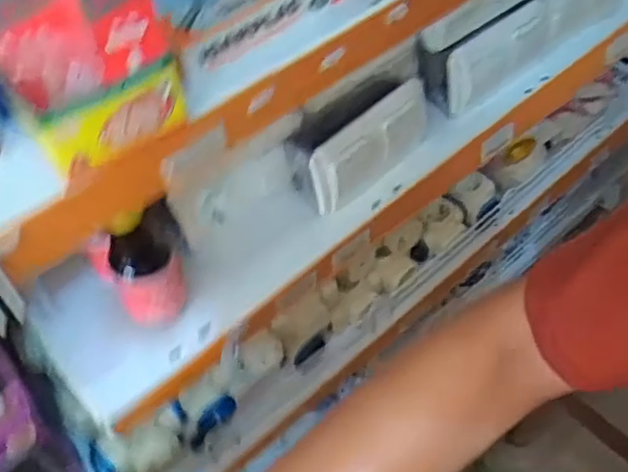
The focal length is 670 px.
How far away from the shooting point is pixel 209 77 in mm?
428

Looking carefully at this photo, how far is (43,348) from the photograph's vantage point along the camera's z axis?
1.967 ft

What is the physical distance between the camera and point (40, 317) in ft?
1.935

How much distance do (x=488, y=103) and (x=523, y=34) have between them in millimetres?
85

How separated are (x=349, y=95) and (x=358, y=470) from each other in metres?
0.398

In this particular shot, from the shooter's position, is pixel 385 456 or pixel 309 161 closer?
pixel 385 456

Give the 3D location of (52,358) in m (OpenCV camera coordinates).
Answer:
(-0.234, 0.109, 0.604)

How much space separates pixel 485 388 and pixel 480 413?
1.5cm

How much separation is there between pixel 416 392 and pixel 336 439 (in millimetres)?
53

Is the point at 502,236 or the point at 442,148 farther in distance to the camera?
the point at 502,236

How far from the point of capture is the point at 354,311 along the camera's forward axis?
0.860 metres

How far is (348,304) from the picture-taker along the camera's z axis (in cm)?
85.1

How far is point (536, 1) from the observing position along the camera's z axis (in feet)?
2.536

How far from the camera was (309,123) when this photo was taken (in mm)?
654

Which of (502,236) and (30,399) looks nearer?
(30,399)

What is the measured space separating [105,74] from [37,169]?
0.109 meters

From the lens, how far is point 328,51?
0.465m

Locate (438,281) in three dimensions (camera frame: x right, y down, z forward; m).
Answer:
(0.171, 0.062, 0.911)

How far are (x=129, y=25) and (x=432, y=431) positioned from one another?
0.888 feet

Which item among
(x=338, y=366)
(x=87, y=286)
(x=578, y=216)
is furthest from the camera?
(x=578, y=216)

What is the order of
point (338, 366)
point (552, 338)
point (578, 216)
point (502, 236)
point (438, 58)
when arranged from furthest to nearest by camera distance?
point (578, 216) > point (502, 236) > point (338, 366) > point (438, 58) > point (552, 338)

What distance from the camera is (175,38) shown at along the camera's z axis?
0.406 meters

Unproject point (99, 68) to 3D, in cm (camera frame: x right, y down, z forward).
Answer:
(-11.0, -8.6, 34.4)
